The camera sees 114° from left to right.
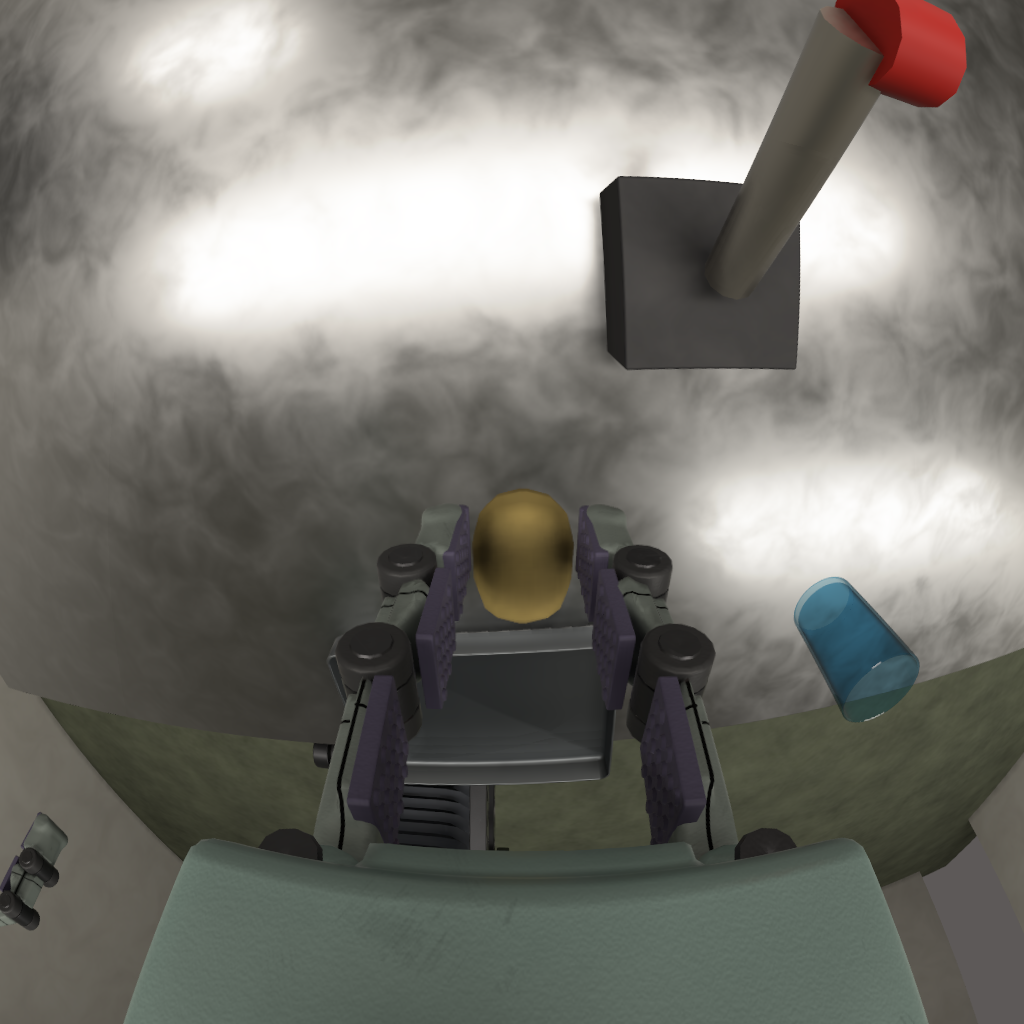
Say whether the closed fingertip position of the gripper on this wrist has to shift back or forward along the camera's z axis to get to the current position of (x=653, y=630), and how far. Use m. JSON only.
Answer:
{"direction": "back", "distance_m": 0.042}

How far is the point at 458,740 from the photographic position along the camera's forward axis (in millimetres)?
557

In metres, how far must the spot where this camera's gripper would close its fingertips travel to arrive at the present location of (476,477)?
0.277

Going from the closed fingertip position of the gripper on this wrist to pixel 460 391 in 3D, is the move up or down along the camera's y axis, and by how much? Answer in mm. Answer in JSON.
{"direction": "up", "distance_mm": 107}

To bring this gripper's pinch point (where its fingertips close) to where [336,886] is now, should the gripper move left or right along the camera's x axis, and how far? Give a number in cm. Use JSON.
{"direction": "left", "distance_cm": 2.1}

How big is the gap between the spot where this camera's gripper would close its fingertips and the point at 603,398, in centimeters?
27.0

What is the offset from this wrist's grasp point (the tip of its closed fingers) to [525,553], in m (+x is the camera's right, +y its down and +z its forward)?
(0.001, -0.004, 0.012)

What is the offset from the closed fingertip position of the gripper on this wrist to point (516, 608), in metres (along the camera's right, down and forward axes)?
(-0.002, 0.014, 0.021)

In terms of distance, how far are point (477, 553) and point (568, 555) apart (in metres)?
0.028

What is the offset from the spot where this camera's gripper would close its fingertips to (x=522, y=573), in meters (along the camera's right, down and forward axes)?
(0.000, 0.002, 0.014)

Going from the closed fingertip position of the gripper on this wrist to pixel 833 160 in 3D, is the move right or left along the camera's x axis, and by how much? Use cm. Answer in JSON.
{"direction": "right", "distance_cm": 12.1}

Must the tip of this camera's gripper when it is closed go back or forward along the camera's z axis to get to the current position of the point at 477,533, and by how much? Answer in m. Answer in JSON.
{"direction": "forward", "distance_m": 0.023}

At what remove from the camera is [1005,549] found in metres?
0.441

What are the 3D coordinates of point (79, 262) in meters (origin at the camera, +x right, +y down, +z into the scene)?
(-0.397, -0.229, 0.314)

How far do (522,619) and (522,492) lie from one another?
0.134 ft

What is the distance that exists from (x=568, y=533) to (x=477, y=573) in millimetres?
32

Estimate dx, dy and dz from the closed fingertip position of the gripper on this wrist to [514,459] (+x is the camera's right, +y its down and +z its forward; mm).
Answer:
(-1, -57, 265)

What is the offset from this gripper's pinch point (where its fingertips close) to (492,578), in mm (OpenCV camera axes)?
(-9, 5, 18)

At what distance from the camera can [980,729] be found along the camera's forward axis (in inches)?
80.82

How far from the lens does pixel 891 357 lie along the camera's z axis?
1.153 ft
